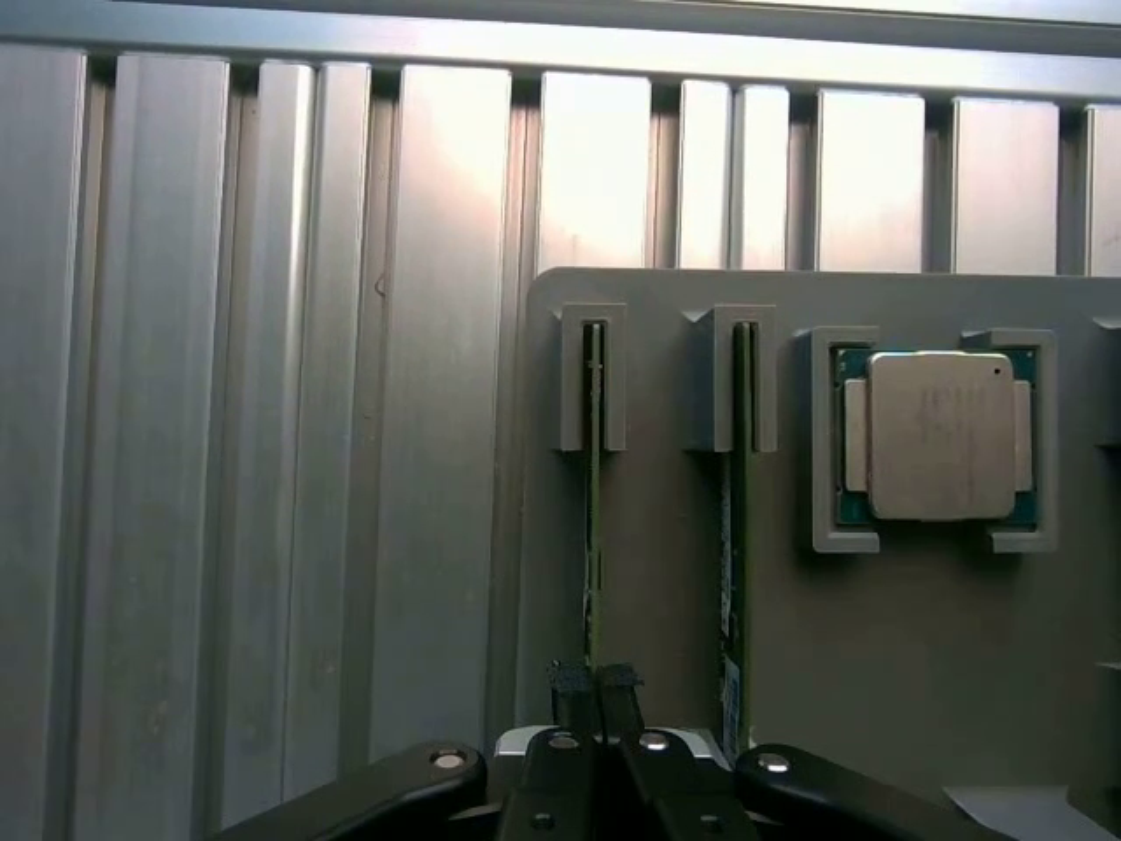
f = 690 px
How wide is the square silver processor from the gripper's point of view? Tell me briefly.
Roughly 0.038 metres.
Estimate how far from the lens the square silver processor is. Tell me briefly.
About 0.174 metres from the camera.
